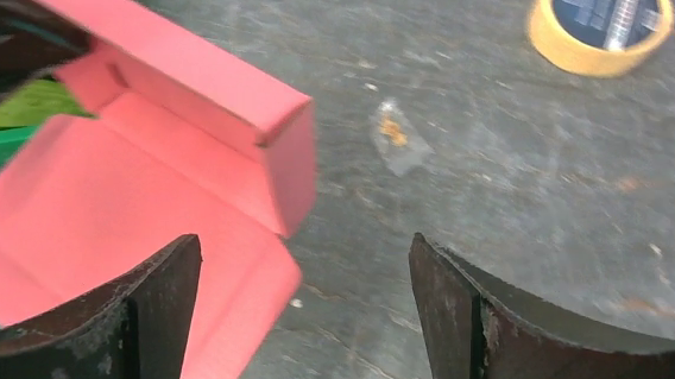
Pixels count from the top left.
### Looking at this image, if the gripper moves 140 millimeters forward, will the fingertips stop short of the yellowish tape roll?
yes

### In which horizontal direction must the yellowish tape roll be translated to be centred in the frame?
left

